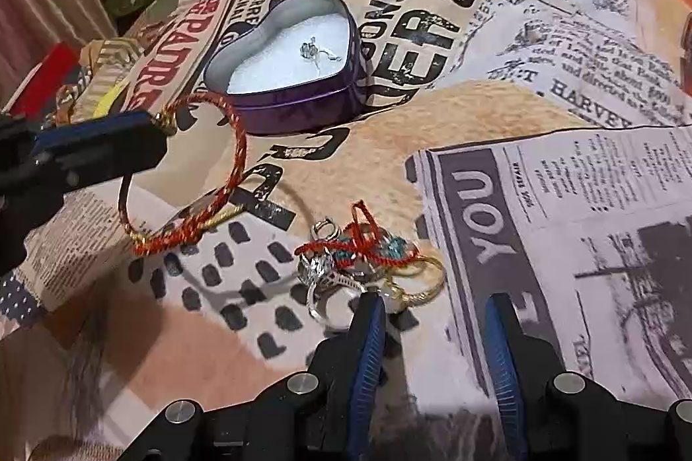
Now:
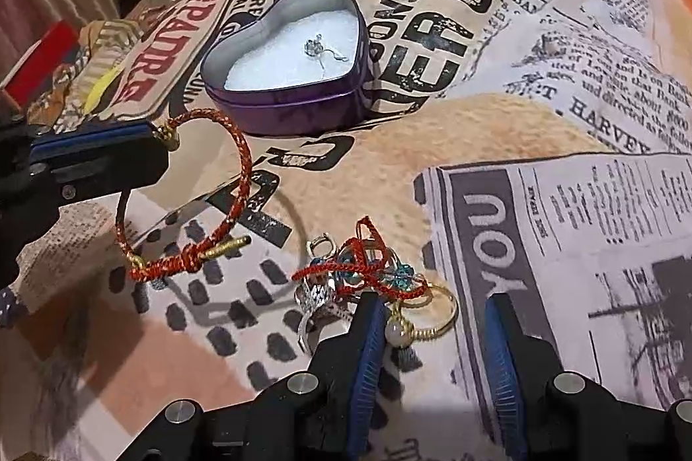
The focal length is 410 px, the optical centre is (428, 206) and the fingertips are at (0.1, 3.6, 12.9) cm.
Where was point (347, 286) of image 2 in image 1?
[345, 259]
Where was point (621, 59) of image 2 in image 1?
[602, 42]
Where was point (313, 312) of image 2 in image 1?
[316, 284]
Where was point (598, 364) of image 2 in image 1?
[586, 323]
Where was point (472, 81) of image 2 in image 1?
[459, 71]
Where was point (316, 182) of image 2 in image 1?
[316, 170]
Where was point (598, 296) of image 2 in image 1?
[584, 258]
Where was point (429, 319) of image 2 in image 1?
[424, 282]
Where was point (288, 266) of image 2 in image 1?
[293, 246]
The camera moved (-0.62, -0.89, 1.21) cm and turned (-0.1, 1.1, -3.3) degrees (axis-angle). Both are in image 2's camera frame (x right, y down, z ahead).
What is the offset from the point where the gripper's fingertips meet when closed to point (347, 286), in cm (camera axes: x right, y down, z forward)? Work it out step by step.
Match in image 1: (345, 259)
Lens distortion: small
Without the rotation = (345, 259) rotated by (0.1, -1.1, 3.3) degrees = (334, 253)
Disparity in y = 253 − 286 = -33 px
Pixels from centre = 253 − 206 = 47 px
Depth = (focal length × move down − pixels from centre × move ahead) / disparity = (410 × (-0.89) − 47 × 1.21) / (-33) = (-364.9 − 56.87) / (-33) = -421.77 / (-33) = 12.8 cm
Right of the camera = (x − centre x) × depth / focal length = (347 − 428) × 12.8 / 410 = -2.5 cm
Down from the camera = (y − centre y) × depth / focal length = (286 − 206) × 12.8 / 410 = 2.5 cm
From the fingertips = (right, down, depth) − fingertips = (-2.5, 2.5, 12.8) − (0.1, 3.6, 12.9) = (-2.6, -1.1, -0.1) cm
Would closing now pinch that exact spot? maybe
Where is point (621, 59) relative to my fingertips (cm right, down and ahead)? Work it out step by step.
Match in image 1: (602, 42)
Lens distortion: too large to triangulate
Depth ≈ 21.9 cm
Right of the camera ≈ 11.8 cm
Down from the camera ≈ -9.0 cm
From the fingertips = (right, down, depth) − fingertips = (11.8, -9.0, 21.9) − (0.1, 3.6, 12.9) = (11.7, -12.6, 9.0) cm
Would closing now pinch that exact spot? no
